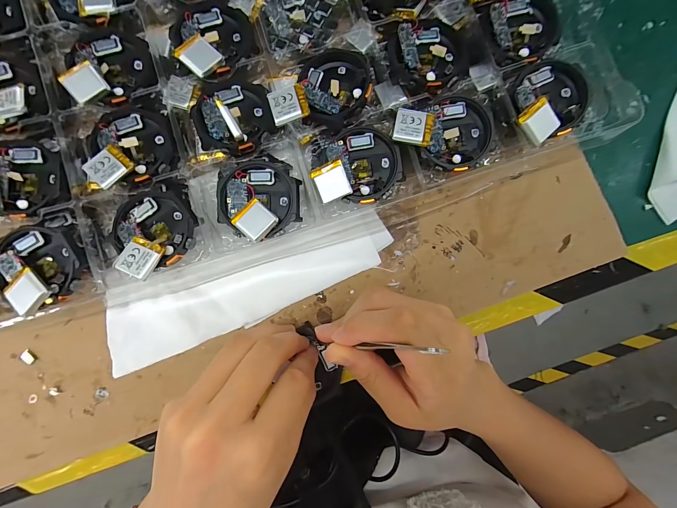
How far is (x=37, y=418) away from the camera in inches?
8.25

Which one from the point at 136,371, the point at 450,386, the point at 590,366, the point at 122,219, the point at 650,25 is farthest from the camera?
the point at 590,366

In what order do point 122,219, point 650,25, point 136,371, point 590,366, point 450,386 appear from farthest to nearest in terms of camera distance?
point 590,366, point 650,25, point 136,371, point 122,219, point 450,386

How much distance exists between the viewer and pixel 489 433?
204 mm

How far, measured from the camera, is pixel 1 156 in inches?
7.58

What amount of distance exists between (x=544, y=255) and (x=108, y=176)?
11.94 inches

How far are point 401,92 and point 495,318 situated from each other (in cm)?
17.6

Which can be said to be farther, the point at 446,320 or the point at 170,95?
the point at 170,95

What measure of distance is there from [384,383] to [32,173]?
0.864 ft

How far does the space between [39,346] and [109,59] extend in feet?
0.681

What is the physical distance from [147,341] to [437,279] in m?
0.214

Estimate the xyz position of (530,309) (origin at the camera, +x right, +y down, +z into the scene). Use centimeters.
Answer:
(14.1, 4.1, 22.2)

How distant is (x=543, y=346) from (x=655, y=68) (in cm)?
96.7

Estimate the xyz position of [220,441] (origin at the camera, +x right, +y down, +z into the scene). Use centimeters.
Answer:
(-5.0, 7.9, 12.7)

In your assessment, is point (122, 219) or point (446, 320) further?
point (122, 219)

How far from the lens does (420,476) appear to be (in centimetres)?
30.2

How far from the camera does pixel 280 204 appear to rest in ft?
0.659

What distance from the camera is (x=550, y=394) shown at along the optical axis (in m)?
0.998

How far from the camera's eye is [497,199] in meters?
0.231

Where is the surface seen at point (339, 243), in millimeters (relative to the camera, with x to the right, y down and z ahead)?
(1, -8, 223)

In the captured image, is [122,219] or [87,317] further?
[87,317]

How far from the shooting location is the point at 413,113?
189 millimetres

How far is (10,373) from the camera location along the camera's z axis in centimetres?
21.2
